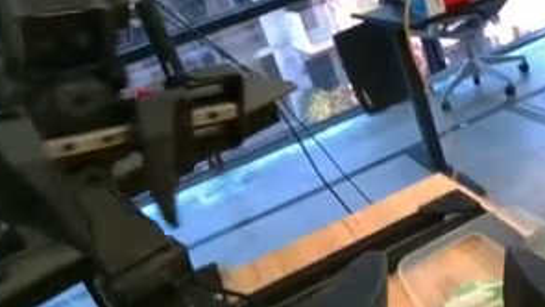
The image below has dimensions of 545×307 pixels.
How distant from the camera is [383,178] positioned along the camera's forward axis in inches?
120.68

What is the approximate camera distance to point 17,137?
12.59 inches

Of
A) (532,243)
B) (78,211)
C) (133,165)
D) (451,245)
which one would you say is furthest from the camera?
(451,245)

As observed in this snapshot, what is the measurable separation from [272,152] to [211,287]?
10.769ft

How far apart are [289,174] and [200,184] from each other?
2.257 ft

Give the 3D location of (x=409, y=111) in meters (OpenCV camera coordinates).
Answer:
(0.897, -0.274, 3.832)

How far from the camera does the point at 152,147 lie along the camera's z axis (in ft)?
1.089

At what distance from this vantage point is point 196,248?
3.191 metres

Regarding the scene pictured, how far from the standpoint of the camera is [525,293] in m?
0.083

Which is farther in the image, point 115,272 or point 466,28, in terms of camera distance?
point 466,28

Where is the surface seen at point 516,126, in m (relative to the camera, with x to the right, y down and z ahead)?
(1.293, -0.146, 3.003)

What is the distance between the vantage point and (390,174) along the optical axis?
10.030 feet

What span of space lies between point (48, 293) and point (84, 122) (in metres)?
0.672

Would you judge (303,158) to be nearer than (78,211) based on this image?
No

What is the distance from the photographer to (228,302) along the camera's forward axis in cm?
72.9

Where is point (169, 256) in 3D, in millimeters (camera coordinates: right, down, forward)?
(-100, 104, 632)

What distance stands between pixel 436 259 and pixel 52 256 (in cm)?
59.3

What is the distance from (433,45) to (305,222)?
1.573 meters

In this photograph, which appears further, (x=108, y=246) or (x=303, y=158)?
(x=303, y=158)

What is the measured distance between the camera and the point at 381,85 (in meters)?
3.644

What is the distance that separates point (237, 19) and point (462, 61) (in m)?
1.445

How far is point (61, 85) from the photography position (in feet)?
1.150

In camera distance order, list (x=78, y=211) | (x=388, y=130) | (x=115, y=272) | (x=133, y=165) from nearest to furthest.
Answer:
(x=78, y=211) → (x=133, y=165) → (x=115, y=272) → (x=388, y=130)
